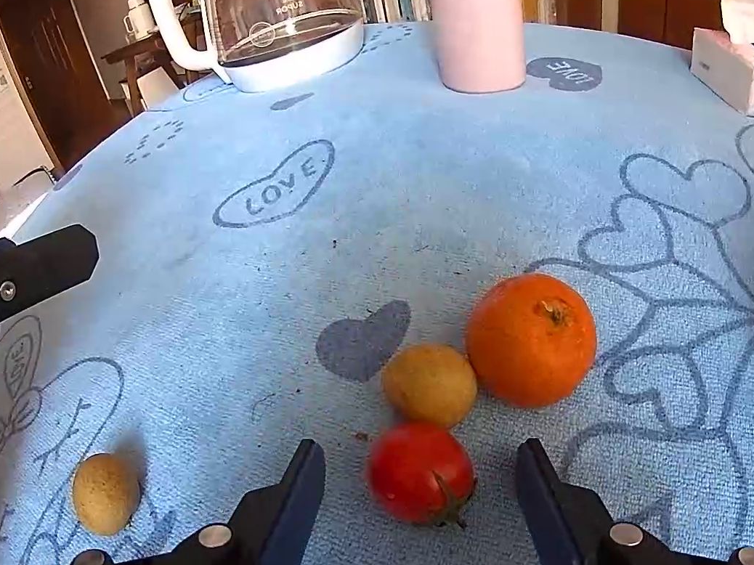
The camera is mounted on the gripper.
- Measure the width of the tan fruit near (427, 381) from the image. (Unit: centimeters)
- 2.7 centimeters wide.
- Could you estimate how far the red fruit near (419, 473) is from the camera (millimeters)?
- The depth is 107 millimeters.
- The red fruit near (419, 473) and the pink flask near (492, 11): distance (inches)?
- roughly 11.1 inches
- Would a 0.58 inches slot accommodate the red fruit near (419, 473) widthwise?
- No.
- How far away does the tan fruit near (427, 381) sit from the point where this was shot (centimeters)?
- Somewhere near 12.5 centimeters.
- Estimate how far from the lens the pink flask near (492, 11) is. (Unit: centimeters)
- It's roughly 23.3 centimeters from the lens.
